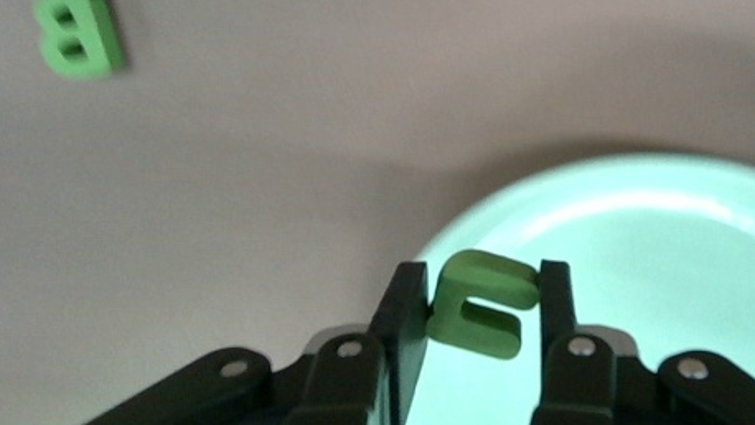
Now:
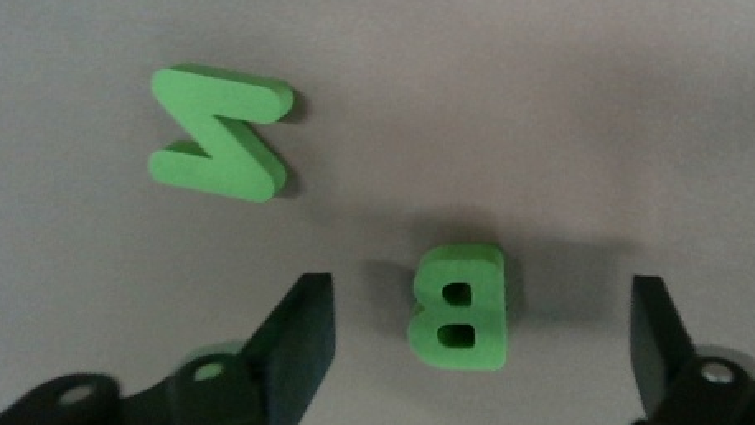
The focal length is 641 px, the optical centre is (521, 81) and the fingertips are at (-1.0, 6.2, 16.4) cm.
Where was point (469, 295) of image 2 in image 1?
[73, 19]
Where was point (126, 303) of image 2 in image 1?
out of view
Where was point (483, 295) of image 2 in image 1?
[81, 17]
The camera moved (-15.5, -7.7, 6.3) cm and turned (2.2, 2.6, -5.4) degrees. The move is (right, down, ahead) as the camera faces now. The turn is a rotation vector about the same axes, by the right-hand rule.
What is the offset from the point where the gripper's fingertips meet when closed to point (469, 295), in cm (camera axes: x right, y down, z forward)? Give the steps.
Same point in image 1: (73, 19)
Lens distortion: small
Corrected for the turn = (73, 19) rotated by (-2.2, -2.6, 5.4) degrees = (37, -2)
Shift in x = 37 - 469 = -432 px
Pixels from centre = 37 - 521 = -484 px
Depth = (focal length × move right - pixels from centre × move ahead) / shift = (641 × (-15.5) - (-484) × 6.3) / (-432) = (-9935.5 - (-3049.2)) / (-432) = -6886.3 / (-432) = 15.9 cm
Right of the camera = (x - centre x) × depth / focal length = (469 - 521) × 15.9 / 641 = -1.3 cm
Down from the camera = (y - centre y) × depth / focal length = (295 - 81) × 15.9 / 641 = 5.3 cm
Offset = (right, down, depth) - fingertips = (-1.3, 5.3, 15.9) - (-1.0, 6.2, 16.4) = (-0.3, -0.9, -0.5) cm
Would the fingertips close on that exact spot? yes
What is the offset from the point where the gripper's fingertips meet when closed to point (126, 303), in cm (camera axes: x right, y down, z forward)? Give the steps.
Same point in image 1: out of view, so can't triangulate
Depth ≈ 17.3 cm
Right of the camera ≈ -10.8 cm
Down from the camera ≈ 6.1 cm
Offset = (right, down, depth) - fingertips = (-10.8, 6.1, 17.3) - (-1.0, 6.2, 16.4) = (-9.8, -0.1, 0.9) cm
Would the fingertips close on that exact spot? no
